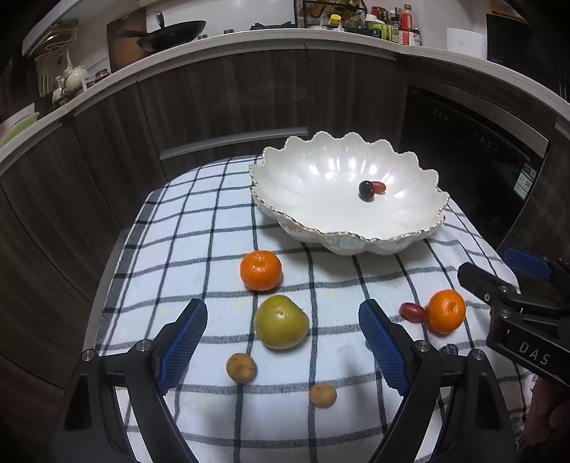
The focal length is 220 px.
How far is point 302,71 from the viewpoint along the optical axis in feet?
1.872

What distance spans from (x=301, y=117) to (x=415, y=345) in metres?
0.804

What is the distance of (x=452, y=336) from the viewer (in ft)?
0.556

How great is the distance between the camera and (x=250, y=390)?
0.529 feet

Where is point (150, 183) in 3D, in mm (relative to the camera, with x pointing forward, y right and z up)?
(783, -563, 251)

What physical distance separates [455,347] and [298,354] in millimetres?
163

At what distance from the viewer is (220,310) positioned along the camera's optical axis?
22.0 cm

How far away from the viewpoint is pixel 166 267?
25.9 cm

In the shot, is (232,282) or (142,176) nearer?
(232,282)

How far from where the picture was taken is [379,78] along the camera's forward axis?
58.9cm

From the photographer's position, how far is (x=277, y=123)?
0.709 metres

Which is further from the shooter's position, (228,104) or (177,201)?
(228,104)

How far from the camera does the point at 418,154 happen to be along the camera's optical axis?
0.673 m

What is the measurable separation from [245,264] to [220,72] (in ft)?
2.220

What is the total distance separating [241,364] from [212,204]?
259mm

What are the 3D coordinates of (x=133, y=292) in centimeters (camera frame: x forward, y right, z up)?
(23.2, -19.5, -6.4)

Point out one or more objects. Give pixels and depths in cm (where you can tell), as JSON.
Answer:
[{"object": "counter", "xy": [249, 39]}, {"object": "white bowl", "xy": [321, 185], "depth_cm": 36.0}, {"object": "checked cloth", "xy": [200, 249], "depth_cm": 27.9}, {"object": "cabinets", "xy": [232, 103], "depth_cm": 62.8}]

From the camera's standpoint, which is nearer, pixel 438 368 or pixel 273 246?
pixel 438 368
